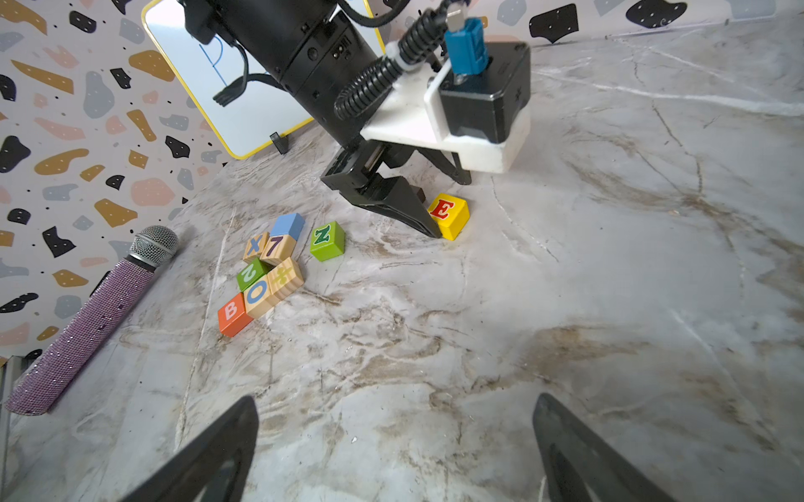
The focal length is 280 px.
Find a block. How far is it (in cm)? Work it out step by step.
Pixel: (448, 210)
Edge pixels: (431, 203), (464, 225)
Apparent size = √((464 - 431)² + (225 - 203)²) = 40 px
Physical size ≈ 3.3 cm
Distance from the camera = focal length · physical size / apparent size = 280 · 3.3 / 40 = 23.1 cm
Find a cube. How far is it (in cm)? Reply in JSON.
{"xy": [233, 318], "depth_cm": 27.4}
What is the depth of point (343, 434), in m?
0.190
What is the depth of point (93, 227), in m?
0.483
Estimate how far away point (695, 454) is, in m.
0.127
